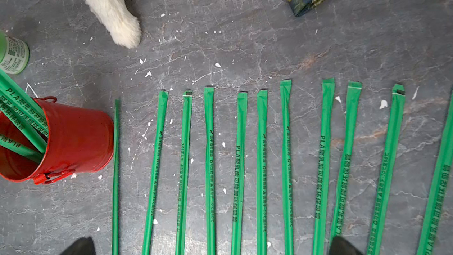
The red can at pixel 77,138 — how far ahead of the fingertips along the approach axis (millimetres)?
201 mm

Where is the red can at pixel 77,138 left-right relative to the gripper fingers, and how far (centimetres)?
Left by 18.0 cm

